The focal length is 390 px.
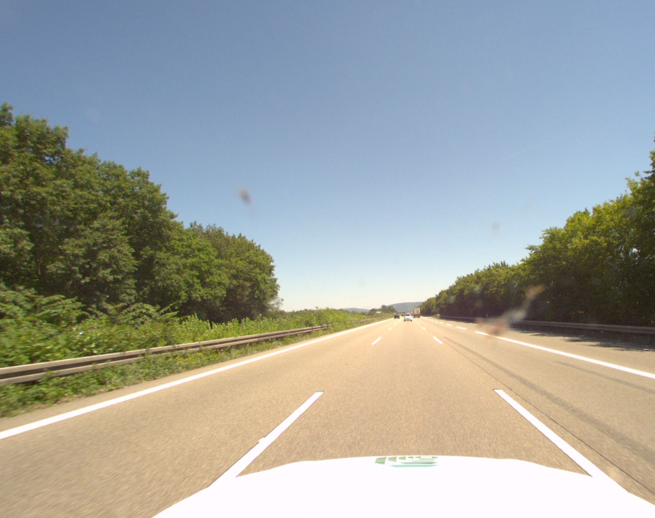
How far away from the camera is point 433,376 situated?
8.61 metres

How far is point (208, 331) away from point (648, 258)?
926 inches

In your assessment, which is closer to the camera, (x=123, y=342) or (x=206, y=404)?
(x=206, y=404)

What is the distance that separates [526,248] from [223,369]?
2849 centimetres

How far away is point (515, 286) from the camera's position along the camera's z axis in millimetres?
41130

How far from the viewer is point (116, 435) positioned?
535 centimetres

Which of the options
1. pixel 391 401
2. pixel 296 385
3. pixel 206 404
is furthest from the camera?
pixel 296 385

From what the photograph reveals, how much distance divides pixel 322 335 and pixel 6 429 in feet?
79.2

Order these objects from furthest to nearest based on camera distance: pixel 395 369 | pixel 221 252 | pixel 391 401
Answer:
pixel 221 252, pixel 395 369, pixel 391 401

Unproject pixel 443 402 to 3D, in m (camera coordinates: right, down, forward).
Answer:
(1.92, 2.34, 5.93)

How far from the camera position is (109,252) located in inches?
1642

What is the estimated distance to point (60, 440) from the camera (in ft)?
17.5

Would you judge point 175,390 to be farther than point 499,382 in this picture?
Yes

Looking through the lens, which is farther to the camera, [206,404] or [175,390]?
[175,390]

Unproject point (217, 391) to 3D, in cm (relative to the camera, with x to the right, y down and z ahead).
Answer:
(-214, 266, 807)

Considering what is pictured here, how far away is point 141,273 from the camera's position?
2097 inches

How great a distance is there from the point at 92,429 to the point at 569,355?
41.1ft

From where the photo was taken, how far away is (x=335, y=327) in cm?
3533

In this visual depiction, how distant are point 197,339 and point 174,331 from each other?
139cm

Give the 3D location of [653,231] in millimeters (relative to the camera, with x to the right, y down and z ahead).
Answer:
(17793, -1630, 18589)

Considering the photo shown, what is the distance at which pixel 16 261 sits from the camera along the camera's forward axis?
1685 inches

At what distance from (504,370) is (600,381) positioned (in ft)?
7.94

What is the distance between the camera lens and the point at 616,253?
70.8 ft
